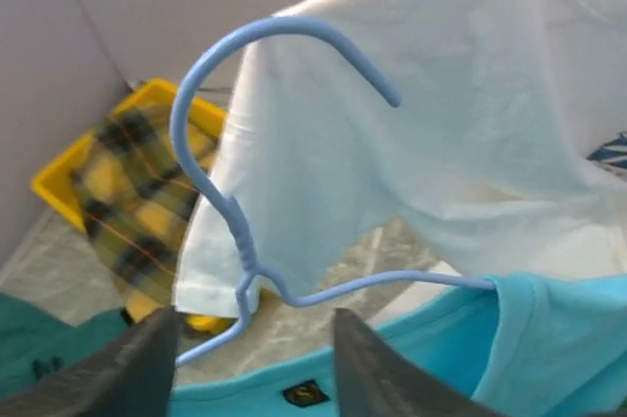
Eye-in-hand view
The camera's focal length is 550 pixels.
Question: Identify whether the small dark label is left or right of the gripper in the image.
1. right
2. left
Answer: 1

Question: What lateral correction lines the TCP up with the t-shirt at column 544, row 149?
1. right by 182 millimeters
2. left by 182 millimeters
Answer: 1

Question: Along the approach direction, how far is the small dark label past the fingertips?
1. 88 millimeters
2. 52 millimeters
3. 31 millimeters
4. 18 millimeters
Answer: 3

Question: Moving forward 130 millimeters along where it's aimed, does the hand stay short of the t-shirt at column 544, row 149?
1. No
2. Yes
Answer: 2

